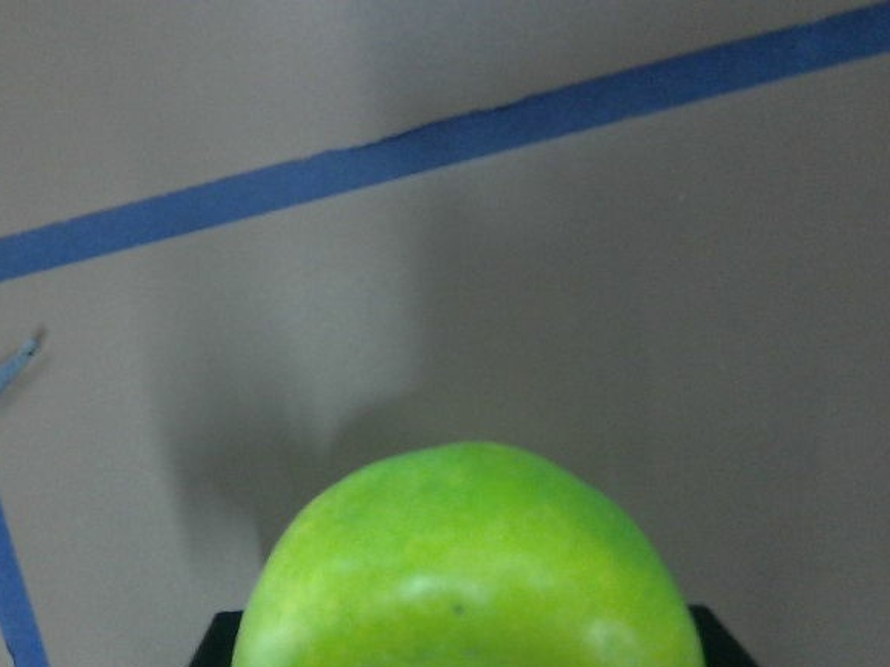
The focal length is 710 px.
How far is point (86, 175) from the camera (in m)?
0.160
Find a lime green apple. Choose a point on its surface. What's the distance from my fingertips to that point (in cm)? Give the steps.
Where the fingertips would meet: at (457, 627), depth: about 16.0 cm
Lime green apple: at (457, 592), depth: about 11.4 cm
Forward = object depth - fingertip depth = 11.4 - 16.0 = -4.6 cm
Right of the fingertips: about -0.4 cm
Down from the fingertips: about -2.2 cm
Distance = sqrt(forward^2 + right^2 + down^2) = sqrt((-4.6)^2 + (-0.4)^2 + (-2.2)^2) = 5.1 cm
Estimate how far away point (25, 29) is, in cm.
15.7
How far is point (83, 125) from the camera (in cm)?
15.8
